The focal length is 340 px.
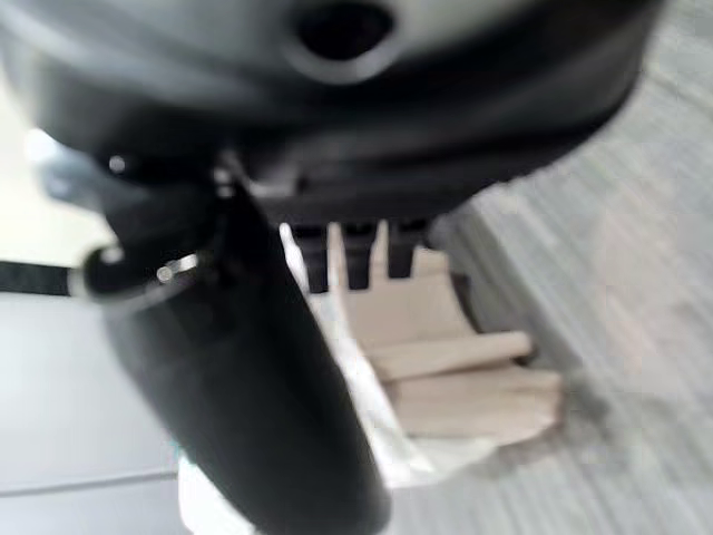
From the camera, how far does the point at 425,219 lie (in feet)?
0.440

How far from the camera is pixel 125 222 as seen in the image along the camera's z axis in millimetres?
68

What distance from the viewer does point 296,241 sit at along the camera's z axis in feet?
0.479

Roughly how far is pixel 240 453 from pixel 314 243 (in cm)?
8.9

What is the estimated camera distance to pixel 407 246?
0.153 m

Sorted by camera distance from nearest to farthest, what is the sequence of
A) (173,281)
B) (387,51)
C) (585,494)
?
1. (387,51)
2. (173,281)
3. (585,494)

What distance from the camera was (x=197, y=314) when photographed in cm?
7.2

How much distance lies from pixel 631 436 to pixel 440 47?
29.43 inches

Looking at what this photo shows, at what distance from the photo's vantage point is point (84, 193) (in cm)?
6.3

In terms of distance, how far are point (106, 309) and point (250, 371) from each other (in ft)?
0.105

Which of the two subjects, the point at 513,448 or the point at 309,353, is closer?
the point at 309,353

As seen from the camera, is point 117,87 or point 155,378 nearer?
point 117,87

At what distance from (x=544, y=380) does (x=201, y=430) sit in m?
0.681

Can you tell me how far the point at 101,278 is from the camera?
0.069 metres

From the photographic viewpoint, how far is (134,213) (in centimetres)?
6.7

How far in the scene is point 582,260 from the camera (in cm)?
69.4

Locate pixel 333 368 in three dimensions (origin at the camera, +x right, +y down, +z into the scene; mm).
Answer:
(-7, 26, 100)

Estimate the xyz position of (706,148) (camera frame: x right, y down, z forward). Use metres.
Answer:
(0.617, -0.230, 0.583)

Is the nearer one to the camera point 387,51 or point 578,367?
point 387,51

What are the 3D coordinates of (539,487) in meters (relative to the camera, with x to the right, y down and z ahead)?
(0.355, 0.403, 0.653)

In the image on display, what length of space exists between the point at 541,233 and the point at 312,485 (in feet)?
2.697

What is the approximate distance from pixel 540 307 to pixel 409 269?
0.680 meters

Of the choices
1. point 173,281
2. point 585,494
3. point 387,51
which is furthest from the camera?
point 585,494
